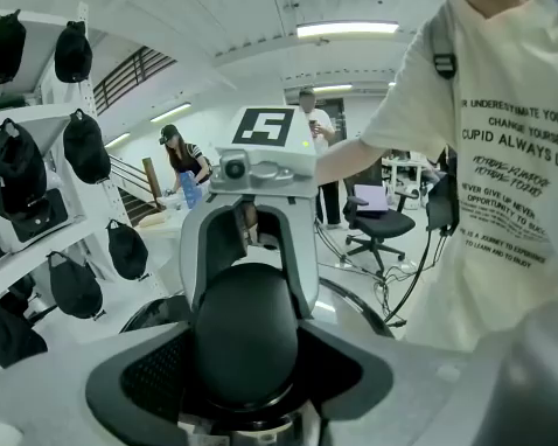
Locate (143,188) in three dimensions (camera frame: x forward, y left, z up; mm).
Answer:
(3342, 3119, 877)

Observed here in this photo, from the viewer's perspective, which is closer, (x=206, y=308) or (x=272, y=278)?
(x=206, y=308)

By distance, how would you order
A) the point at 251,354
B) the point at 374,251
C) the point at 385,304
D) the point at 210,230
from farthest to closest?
the point at 374,251, the point at 385,304, the point at 210,230, the point at 251,354

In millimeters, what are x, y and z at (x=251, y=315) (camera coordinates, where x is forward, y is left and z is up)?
(78, 12, -45)

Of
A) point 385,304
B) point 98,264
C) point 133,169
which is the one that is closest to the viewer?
point 98,264

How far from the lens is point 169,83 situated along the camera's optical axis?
265.3 centimetres

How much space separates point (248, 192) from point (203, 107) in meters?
4.769

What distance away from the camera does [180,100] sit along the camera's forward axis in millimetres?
3445

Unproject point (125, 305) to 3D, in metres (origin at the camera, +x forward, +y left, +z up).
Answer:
(0.558, 0.681, -0.373)

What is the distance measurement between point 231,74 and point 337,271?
3.885 metres

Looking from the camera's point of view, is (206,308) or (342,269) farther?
(342,269)

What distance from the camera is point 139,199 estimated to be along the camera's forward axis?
11.210 feet

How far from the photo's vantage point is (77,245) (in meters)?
0.657

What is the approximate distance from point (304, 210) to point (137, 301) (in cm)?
87.4

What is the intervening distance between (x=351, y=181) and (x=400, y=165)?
6.522 ft

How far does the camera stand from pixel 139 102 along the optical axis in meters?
2.797

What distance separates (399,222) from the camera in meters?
1.457

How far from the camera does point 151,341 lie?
6.0 centimetres

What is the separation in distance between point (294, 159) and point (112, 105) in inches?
194.84

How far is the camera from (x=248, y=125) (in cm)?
15.8

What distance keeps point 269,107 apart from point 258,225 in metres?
0.120

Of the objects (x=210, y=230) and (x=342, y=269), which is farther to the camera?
(x=342, y=269)

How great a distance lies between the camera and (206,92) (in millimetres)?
3496
